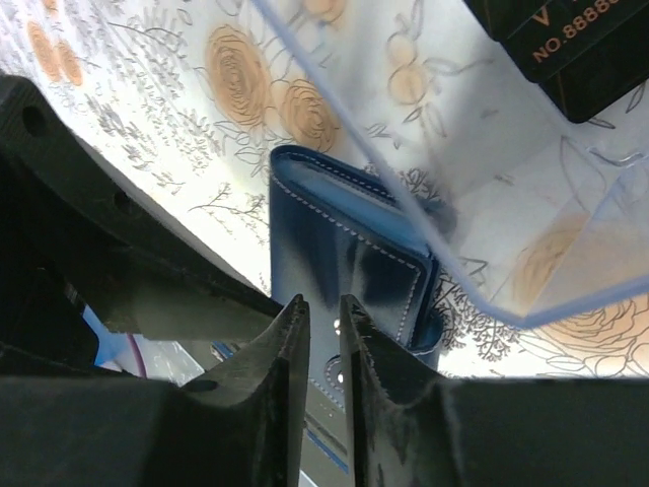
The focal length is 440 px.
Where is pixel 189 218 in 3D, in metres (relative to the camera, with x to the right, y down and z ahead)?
(-0.083, -0.015, 0.268)

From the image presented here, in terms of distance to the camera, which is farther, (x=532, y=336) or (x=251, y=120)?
(x=251, y=120)

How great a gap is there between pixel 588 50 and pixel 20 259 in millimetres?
151

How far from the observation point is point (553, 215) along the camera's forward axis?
117mm

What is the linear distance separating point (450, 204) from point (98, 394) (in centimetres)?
12.0

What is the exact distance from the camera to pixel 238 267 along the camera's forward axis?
25.4 centimetres

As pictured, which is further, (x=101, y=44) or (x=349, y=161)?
(x=101, y=44)

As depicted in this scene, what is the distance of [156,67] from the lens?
216 millimetres

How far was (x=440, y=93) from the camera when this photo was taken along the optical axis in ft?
0.40

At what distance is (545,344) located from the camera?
0.14 meters

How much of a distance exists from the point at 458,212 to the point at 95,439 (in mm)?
122

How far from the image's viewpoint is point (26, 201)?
111mm

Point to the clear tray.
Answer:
(460, 233)

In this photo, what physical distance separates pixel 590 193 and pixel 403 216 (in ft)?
0.18

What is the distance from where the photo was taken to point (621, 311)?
0.379ft

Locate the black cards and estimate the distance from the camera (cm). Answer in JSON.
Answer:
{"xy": [602, 51], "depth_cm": 9.0}

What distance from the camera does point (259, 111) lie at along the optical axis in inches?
7.06

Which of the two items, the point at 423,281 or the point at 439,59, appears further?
the point at 423,281

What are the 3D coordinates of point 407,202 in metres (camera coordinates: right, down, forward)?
(0.028, -0.014, 0.148)
